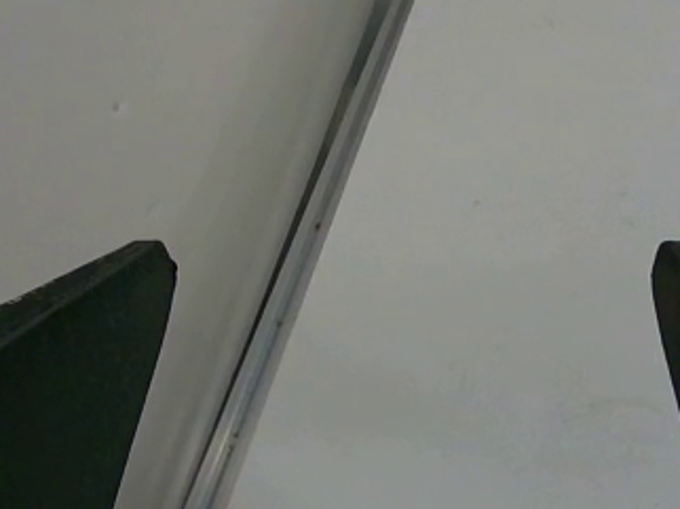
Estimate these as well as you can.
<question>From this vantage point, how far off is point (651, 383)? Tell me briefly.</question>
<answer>Point (651, 383) lies at roughly 0.451 meters from the camera.</answer>
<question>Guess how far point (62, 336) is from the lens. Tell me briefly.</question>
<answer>The distance from the camera to point (62, 336) is 0.112 meters.</answer>
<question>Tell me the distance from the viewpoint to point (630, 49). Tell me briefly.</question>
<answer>The distance between the lens and point (630, 49) is 0.586 meters.</answer>
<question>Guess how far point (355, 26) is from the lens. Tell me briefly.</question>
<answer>The camera is separated from point (355, 26) by 0.764 meters.</answer>
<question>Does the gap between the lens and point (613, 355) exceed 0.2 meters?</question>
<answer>Yes</answer>
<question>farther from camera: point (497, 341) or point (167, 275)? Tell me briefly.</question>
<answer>Between point (497, 341) and point (167, 275), the more distant from the lens is point (497, 341).</answer>
